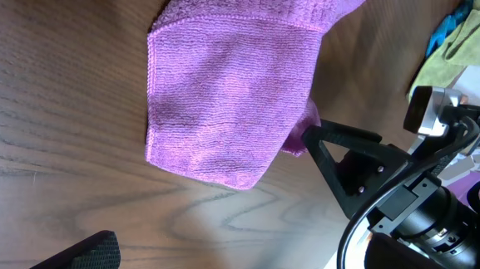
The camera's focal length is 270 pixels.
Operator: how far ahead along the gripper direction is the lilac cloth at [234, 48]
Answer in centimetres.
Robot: Approx. 14.2 cm.
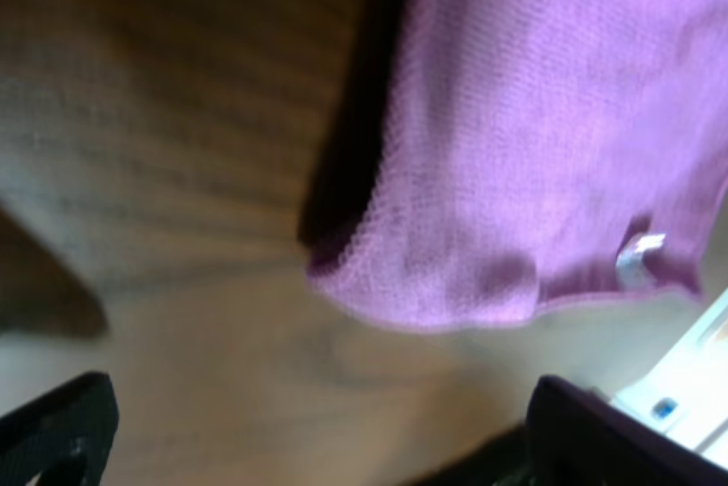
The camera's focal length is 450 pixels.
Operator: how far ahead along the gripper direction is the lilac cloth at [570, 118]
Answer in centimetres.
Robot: Approx. 8.7 cm.
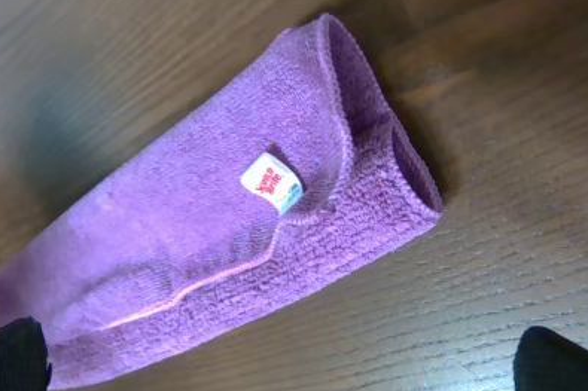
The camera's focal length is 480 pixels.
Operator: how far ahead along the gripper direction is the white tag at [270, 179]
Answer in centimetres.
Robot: Approx. 10.8 cm.
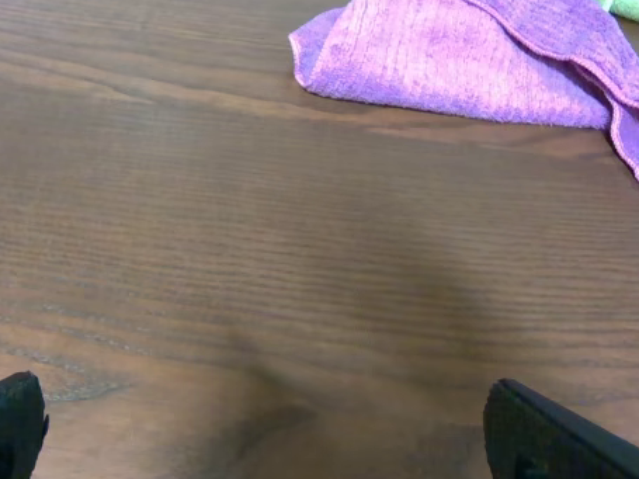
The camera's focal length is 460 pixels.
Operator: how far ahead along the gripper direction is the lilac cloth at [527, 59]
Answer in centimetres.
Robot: Approx. 27.0 cm.
